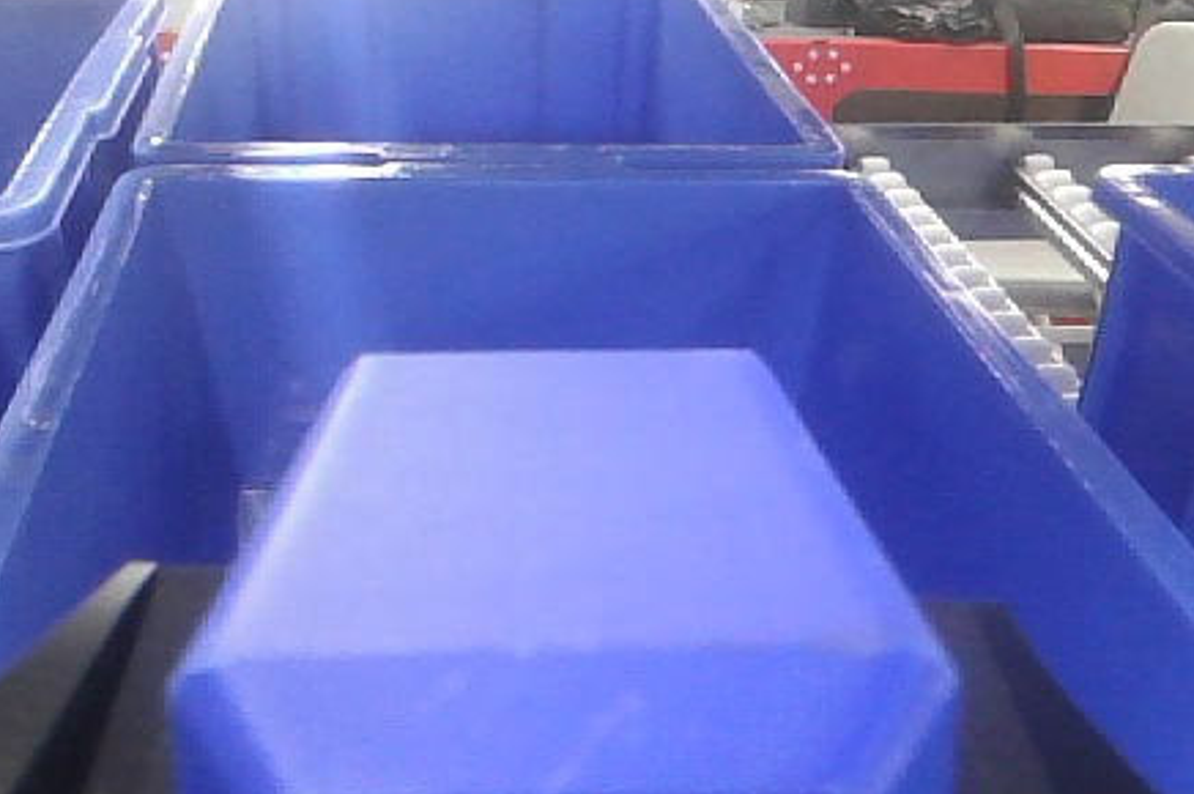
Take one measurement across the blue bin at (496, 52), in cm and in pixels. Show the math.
True size ≈ 34.3 cm
Opposite edges: (177, 50), (766, 55)
Size in the image = √((766 - 177)² + (55 - 50)²) = 589 px
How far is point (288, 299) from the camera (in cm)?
63.7
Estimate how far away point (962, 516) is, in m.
0.511
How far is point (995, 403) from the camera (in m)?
0.488
